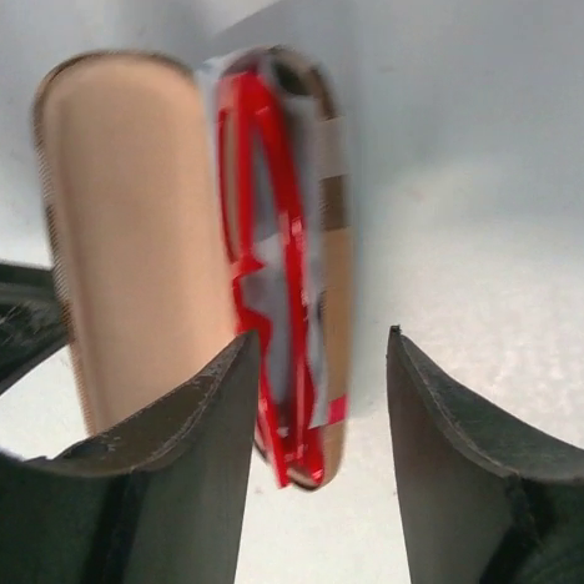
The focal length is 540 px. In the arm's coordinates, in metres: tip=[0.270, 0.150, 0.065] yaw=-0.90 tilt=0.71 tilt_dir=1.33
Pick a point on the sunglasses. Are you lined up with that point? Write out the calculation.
Sunglasses: at (262, 235)
Where the gripper would land if lowered vertically: (395, 284)
Gap right in the picture ≈ -0.031 m
Gap up in the picture ≈ 0.023 m
Picture right, in the arm's axes = (cos(yaw), sin(yaw)) = (cos(-0.90), sin(-0.90)) = (0.622, -0.783)
Picture up, in the arm's axes = (-sin(yaw), cos(yaw)) = (0.783, 0.622)
Move = gap right × picture right + gap up × picture up = -0.031 × (0.622, -0.783) + 0.023 × (0.783, 0.622) = (-0.001, 0.039) m
Target = tip + move = (0.270, 0.150) + (-0.001, 0.039) = (0.269, 0.189) m
Distance to move = √((-0.001)² + 0.039²) = 0.039 m
Lined up (within 0.02 m)? 0.039 ≥ 0.02, so no
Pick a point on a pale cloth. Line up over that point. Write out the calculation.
Pale cloth: at (278, 270)
Where the gripper would land if lowered vertically: (395, 284)
Gap right in the picture ≈ -0.026 m
Gap up in the picture ≈ 0.012 m
Picture right, in the arm's axes = (cos(yaw), sin(yaw)) = (cos(-0.90), sin(-0.90)) = (0.622, -0.783)
Picture up, in the arm's axes = (-sin(yaw), cos(yaw)) = (0.783, 0.622)
Move = gap right × picture right + gap up × picture up = -0.026 × (0.622, -0.783) + 0.012 × (0.783, 0.622) = (-0.007, 0.028) m
Target = tip + move = (0.270, 0.150) + (-0.007, 0.028) = (0.263, 0.178) m
Distance to move = √((-0.007)² + 0.028²) = 0.029 m
Lined up to begin with (within 0.02 m)? 0.029 ≥ 0.02, so no
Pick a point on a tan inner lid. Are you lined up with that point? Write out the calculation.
Tan inner lid: at (125, 222)
Where the gripper would land if lowered vertically: (395, 284)
Gap right in the picture ≈ -0.087 m
Gap up in the picture ≈ 0.022 m
Picture right, in the arm's axes = (cos(yaw), sin(yaw)) = (cos(-0.90), sin(-0.90)) = (0.622, -0.783)
Picture up, in the arm's axes = (-sin(yaw), cos(yaw)) = (0.783, 0.622)
Move = gap right × picture right + gap up × picture up = -0.087 × (0.622, -0.783) + 0.022 × (0.783, 0.622) = (-0.037, 0.082) m
Target = tip + move = (0.270, 0.150) + (-0.037, 0.082) = (0.233, 0.232) m
Distance to move = √((-0.037)² + 0.082²) = 0.090 m
Lined up (within 0.02 m)? 0.090 ≥ 0.02, so no
